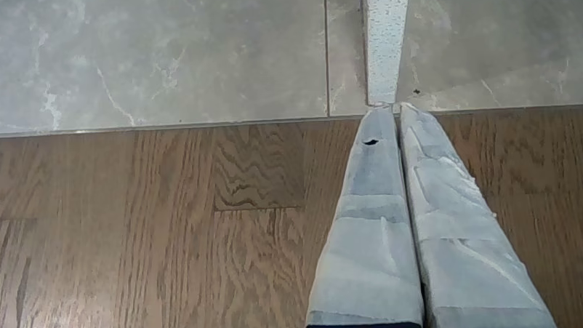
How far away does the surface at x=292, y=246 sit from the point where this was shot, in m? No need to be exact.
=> 0.67m
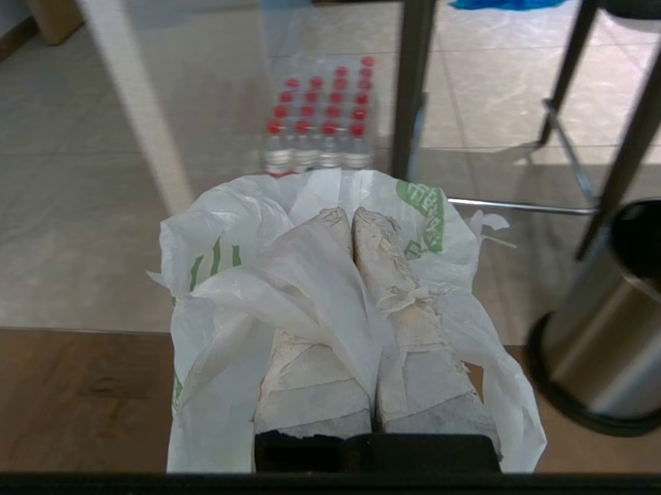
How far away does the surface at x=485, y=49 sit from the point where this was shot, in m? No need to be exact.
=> 1.62m
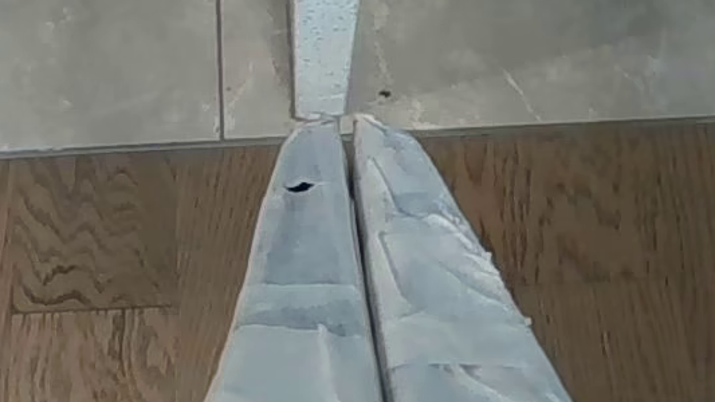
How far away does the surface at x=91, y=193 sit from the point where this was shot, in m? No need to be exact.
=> 0.69m
